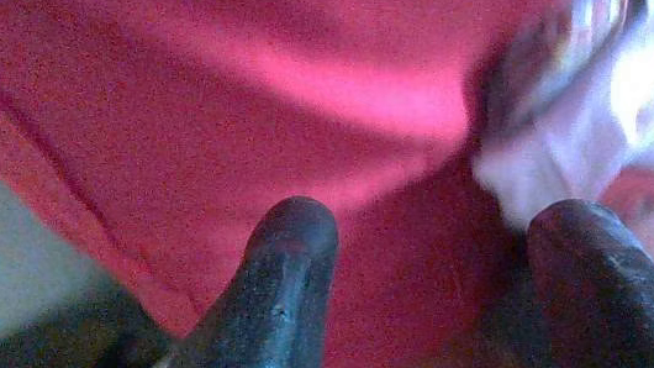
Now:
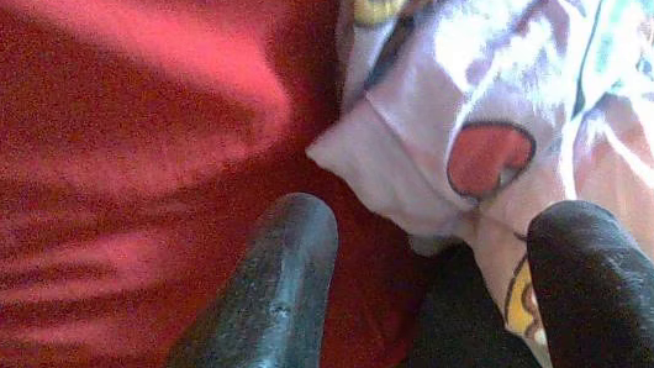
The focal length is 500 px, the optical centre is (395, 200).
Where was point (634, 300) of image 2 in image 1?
on the gripper
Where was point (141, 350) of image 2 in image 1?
hidden
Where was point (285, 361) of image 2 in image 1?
on the gripper
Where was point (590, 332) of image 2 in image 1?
on the gripper
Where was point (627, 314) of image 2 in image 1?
on the gripper
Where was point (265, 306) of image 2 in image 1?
on the gripper
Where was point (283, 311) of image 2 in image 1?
on the gripper
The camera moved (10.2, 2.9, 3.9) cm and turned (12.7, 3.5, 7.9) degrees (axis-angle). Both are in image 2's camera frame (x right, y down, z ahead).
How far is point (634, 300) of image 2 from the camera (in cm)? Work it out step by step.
Same point in image 1: it moves with the camera, so can't triangulate
Estimated depth ≈ 6.7 cm
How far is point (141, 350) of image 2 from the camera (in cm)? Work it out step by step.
Same point in image 1: hidden, so can't triangulate
Estimated depth ≈ 32.0 cm
